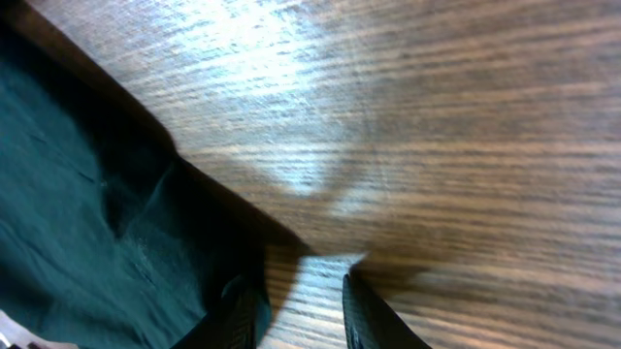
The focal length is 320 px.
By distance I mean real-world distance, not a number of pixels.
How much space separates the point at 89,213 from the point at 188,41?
0.340 feet

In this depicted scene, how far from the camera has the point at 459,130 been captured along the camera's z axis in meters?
0.063

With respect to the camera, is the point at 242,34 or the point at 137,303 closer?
the point at 242,34

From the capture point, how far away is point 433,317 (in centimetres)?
8.6

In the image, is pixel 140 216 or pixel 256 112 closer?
pixel 256 112

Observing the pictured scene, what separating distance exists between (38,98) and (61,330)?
0.215m

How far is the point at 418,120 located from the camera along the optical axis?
0.217 ft

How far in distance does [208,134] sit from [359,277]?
0.063 m

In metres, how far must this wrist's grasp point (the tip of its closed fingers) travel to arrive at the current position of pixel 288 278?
0.015

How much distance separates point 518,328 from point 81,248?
197 mm

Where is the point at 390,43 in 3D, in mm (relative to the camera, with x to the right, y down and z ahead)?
(17, -26, 62)

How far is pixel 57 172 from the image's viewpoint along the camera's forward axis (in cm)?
14.2

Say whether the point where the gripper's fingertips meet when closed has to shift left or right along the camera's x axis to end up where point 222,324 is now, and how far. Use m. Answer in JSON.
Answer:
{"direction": "left", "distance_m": 0.017}

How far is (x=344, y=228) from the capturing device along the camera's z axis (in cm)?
8.7

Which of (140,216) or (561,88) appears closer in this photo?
(561,88)

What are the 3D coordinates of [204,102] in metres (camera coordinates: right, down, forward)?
(-0.031, -0.021, 0.093)

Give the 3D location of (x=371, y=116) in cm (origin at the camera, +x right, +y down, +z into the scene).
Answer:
(1.4, -1.3, 7.1)

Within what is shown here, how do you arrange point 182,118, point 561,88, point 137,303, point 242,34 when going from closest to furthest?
1. point 561,88
2. point 242,34
3. point 182,118
4. point 137,303

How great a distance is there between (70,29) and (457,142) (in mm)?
129

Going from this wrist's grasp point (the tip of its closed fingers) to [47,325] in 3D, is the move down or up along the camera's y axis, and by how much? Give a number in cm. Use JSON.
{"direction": "down", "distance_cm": 8.7}

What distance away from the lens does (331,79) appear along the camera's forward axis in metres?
0.071

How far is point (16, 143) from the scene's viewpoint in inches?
5.92

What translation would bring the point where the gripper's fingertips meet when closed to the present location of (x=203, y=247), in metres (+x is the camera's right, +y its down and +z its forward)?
(-0.035, -0.009, 0.012)

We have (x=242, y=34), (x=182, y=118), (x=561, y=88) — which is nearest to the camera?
(x=561, y=88)

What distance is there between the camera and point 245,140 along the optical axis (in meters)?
0.092

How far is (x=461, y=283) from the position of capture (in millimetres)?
77

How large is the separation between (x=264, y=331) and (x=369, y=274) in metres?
0.061
